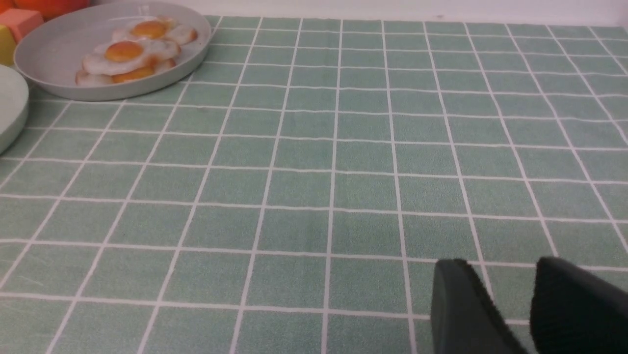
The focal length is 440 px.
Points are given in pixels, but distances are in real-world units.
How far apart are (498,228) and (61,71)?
0.422 m

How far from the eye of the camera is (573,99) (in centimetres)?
41.9

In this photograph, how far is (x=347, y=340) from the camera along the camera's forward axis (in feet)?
0.801

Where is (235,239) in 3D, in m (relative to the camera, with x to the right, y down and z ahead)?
(-0.058, 0.036, 0.295)

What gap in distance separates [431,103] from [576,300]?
0.341 metres

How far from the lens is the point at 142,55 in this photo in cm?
43.0

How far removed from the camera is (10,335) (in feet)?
0.799

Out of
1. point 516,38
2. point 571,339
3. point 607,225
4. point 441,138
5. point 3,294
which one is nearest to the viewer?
point 571,339

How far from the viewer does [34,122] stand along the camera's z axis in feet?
1.267

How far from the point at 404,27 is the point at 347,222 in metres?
0.319

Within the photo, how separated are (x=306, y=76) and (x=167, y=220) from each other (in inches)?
8.43

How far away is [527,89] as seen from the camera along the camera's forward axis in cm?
43.1

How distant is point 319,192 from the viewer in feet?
1.072

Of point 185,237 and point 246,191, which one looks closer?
point 185,237

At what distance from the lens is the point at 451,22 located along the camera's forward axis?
0.540 metres

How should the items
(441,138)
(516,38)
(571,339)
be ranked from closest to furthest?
(571,339) < (441,138) < (516,38)

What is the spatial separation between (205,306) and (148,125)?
19.3cm

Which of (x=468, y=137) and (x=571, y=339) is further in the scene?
(x=468, y=137)

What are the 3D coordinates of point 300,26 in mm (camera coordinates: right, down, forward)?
(-26, -188, 529)

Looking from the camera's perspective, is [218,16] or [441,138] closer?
[441,138]

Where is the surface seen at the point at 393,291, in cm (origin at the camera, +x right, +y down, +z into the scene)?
(4.2, 6.4, 26.6)

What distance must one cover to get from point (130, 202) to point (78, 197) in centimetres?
3.9

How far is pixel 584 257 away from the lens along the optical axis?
286 millimetres
